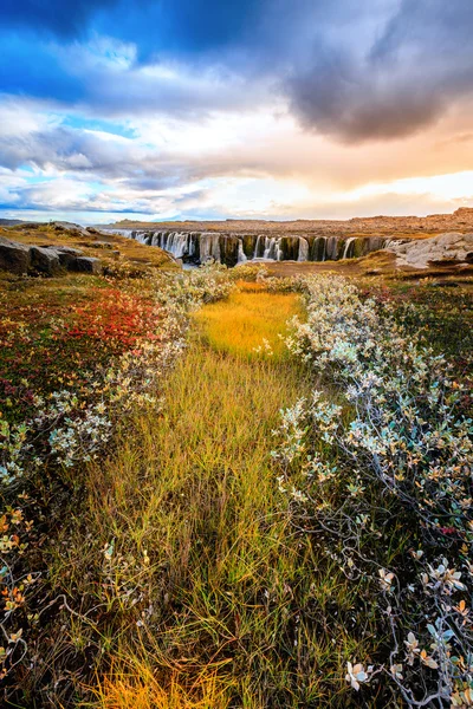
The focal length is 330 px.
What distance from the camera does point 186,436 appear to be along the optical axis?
12.4 ft

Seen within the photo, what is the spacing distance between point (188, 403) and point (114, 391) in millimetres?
1112

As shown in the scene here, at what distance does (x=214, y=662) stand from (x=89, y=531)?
134 centimetres

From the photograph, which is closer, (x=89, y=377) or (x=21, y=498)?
(x=21, y=498)

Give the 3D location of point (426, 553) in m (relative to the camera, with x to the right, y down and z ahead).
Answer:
(1.47, 1.54, 2.55)

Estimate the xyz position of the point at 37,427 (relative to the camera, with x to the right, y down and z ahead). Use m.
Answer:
(-2.17, 0.79, 3.60)

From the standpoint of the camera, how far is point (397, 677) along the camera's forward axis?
1.69 metres

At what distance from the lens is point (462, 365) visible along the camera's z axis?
5258 millimetres

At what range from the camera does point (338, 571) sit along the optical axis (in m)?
2.44

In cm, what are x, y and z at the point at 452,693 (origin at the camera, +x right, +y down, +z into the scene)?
(102, 159, 155)

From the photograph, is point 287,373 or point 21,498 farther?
point 287,373

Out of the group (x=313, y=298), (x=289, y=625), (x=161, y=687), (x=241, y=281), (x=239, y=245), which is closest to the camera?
(x=161, y=687)

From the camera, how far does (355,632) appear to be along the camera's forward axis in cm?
209

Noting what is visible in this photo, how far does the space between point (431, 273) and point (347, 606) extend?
17426mm

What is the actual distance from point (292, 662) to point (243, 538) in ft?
2.63

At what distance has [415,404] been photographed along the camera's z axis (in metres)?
3.86

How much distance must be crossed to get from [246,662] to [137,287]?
488 inches

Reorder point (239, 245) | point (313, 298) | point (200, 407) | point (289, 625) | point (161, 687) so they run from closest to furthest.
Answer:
point (161, 687) → point (289, 625) → point (200, 407) → point (313, 298) → point (239, 245)

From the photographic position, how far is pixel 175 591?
2.28 meters

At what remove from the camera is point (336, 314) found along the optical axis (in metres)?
7.34

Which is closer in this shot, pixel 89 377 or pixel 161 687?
pixel 161 687

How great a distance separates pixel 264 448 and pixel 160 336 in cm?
391

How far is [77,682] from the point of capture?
1.82m
